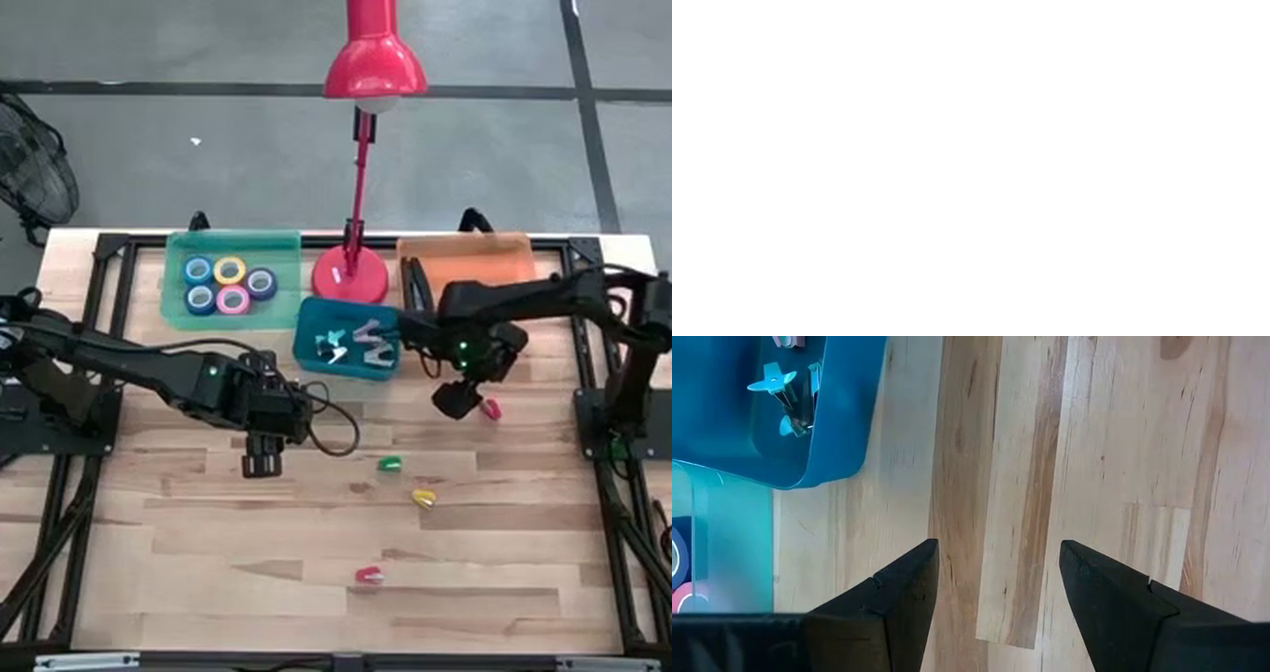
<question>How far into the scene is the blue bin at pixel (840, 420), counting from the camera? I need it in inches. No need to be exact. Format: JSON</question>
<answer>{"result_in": 8}</answer>
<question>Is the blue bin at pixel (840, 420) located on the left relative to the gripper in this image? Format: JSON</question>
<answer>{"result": true}</answer>
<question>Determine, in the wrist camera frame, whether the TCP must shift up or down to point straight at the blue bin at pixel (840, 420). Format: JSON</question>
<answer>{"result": "up"}</answer>
